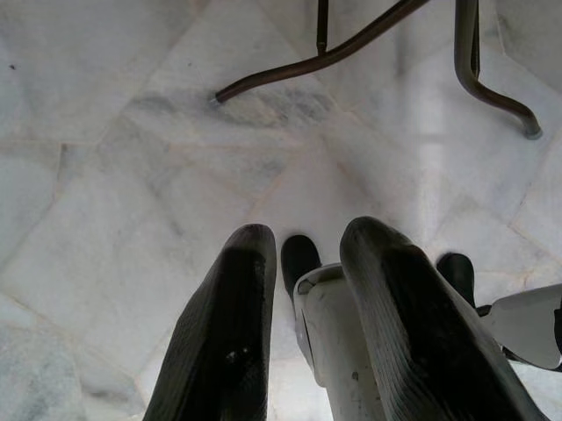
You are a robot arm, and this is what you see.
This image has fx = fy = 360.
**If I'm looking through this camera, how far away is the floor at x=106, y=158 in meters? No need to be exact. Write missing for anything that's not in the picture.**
0.68 m.

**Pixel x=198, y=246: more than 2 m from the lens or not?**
No.

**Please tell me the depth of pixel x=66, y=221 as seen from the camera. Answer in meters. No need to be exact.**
0.67 m.

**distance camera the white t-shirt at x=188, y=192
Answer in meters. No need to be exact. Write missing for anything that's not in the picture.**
missing

